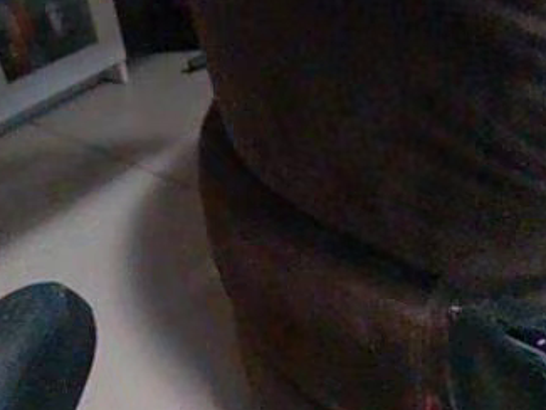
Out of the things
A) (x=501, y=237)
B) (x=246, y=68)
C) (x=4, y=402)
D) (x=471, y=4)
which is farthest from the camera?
(x=246, y=68)

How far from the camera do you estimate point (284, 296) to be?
0.497 meters

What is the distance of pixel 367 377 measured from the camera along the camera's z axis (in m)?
0.466

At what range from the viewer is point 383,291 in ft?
1.425

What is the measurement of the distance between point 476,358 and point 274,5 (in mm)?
321

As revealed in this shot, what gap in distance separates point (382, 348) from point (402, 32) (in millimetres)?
205

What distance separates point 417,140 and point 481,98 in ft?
0.151

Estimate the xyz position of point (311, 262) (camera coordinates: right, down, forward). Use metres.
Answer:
(0.026, 0.041, 0.476)

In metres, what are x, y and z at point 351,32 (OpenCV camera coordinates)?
(0.038, -0.083, 0.352)

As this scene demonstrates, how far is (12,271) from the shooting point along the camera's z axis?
3.490 ft

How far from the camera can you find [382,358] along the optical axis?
447 mm

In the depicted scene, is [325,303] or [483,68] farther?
[325,303]

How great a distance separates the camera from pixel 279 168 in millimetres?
485

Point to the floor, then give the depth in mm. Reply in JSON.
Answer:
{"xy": [175, 375], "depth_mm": 846}

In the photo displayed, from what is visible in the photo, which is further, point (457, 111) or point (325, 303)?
point (325, 303)

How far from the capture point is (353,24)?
0.348 metres

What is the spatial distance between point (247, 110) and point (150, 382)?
1.576 feet

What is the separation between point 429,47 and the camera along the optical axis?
1.063ft
